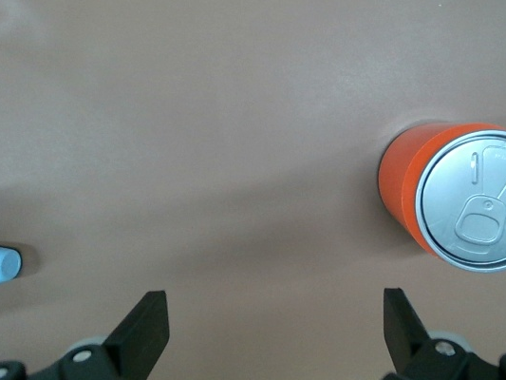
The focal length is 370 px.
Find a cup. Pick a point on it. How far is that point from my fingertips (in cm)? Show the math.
Where the fingertips would meet: at (276, 294), depth ≈ 16.4 cm
Cup: at (5, 264), depth ≈ 62.6 cm
Forward = object depth - fingertip depth = 62.6 - 16.4 = 46.2 cm
Right of the fingertips ≈ -49.7 cm
Down from the fingertips ≈ 11.8 cm
Total distance = √(forward² + right² + down²) = √(46.2² + (-49.7)² + 11.8²) = 68.9 cm
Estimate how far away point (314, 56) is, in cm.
60.4
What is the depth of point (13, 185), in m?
0.656
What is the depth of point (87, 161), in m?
0.644
